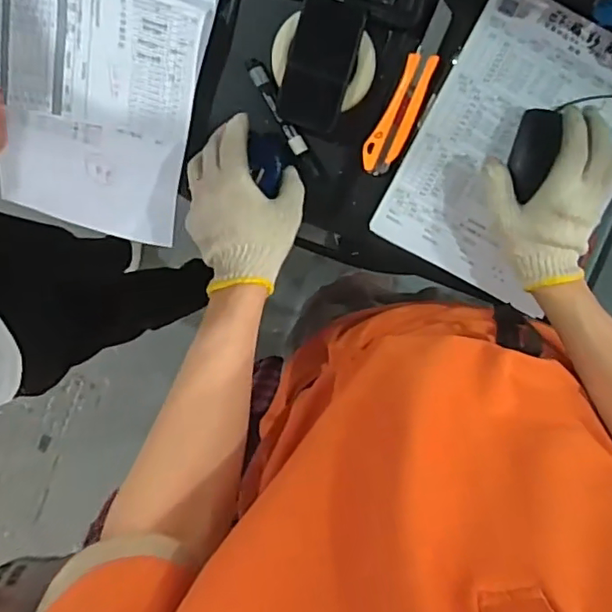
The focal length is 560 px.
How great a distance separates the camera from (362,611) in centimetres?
27.8

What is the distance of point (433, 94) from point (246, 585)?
46.7cm

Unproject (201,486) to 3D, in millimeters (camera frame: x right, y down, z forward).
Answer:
(-70, 127, 440)

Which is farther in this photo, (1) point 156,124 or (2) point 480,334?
(1) point 156,124

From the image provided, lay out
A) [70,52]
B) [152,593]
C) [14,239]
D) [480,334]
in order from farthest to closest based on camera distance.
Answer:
[14,239] > [70,52] > [480,334] > [152,593]

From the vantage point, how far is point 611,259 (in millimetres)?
1626

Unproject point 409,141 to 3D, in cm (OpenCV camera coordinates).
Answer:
(11.4, -17.8, 57.1)

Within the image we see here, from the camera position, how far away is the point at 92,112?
0.649 m

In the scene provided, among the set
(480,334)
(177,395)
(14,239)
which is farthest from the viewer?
(14,239)

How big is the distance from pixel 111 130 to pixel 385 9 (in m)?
0.333

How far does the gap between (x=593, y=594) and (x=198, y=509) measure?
0.882 ft

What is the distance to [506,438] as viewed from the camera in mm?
407

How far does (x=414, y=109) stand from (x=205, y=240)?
0.837ft

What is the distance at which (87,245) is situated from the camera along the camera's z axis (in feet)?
3.336

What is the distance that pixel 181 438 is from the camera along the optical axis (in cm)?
46.7

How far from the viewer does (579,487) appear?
0.364 meters

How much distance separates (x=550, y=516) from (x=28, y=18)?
694mm

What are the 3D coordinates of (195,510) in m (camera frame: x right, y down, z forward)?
(-0.072, 0.141, 0.431)

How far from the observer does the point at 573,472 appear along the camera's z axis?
1.252 ft

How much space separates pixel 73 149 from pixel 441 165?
16.30 inches

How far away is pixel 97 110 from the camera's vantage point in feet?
2.126

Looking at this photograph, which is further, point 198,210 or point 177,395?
point 198,210

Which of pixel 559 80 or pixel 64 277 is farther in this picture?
pixel 64 277
